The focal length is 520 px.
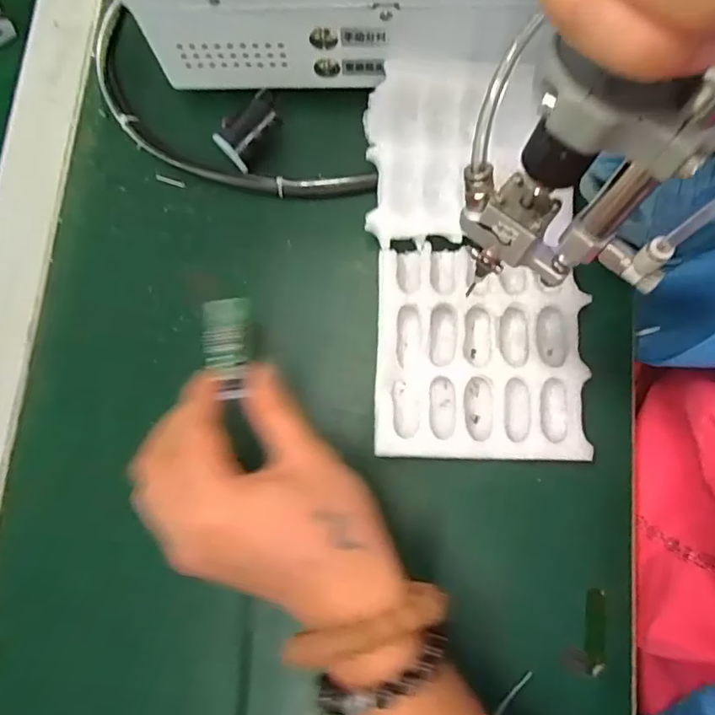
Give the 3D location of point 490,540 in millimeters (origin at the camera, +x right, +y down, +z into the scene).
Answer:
(83, 114, 327)

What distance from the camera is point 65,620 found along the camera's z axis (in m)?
0.338

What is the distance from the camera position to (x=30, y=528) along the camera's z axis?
1.113ft

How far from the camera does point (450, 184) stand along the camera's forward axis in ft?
1.109

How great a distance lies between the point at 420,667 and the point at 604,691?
0.156 meters

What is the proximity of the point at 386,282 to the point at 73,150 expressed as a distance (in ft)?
0.791

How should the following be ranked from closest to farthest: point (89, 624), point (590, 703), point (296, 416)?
point (296, 416)
point (590, 703)
point (89, 624)

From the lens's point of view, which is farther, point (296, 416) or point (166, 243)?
point (166, 243)

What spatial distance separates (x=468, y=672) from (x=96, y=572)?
9.75 inches

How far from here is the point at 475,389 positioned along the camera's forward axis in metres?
0.334

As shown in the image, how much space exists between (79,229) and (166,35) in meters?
0.138

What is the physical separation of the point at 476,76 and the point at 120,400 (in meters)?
0.319

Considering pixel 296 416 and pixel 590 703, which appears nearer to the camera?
pixel 296 416

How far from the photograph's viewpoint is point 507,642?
0.313 m

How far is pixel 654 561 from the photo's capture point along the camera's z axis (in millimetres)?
320

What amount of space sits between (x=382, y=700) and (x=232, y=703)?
217 mm

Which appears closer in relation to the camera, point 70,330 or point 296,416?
point 296,416

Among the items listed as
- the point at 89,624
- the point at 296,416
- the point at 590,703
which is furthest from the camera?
the point at 89,624

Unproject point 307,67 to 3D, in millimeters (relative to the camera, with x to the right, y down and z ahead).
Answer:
(-33, -190, 342)

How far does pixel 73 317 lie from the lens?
0.355 m

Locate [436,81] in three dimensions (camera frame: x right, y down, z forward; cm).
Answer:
(5.1, -17.9, 33.9)

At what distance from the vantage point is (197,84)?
1.174 ft

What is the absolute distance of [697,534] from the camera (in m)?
0.303
